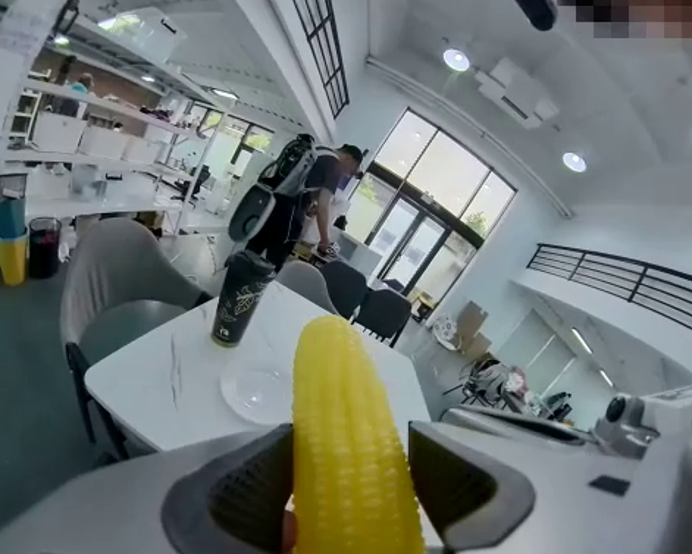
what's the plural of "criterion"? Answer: criteria
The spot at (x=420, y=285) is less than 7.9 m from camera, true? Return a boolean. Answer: true
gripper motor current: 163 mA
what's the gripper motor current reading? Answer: The gripper motor current reads 163 mA.
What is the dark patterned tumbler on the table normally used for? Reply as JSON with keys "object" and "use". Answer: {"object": "tumbler", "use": "holding drinks"}
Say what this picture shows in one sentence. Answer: A gripper holds a yellow corn cob over a white table in a bright indoor workspace, with a person standing in the background.
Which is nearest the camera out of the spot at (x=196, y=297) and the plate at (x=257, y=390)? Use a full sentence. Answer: Of the spot at (x=196, y=297) and the plate at (x=257, y=390), the one in front from the camera's view is the plate at (x=257, y=390).
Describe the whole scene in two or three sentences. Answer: The view is tilted and looks across a white table with a dark cup and a plate on it, with a gripper holding corn in the foreground. Behind the table are several chairs and a person in a dark shirt and cap leaning over something. The room has white walls, a high ceiling with round lights, shelving on the left and large glass doors at the back.
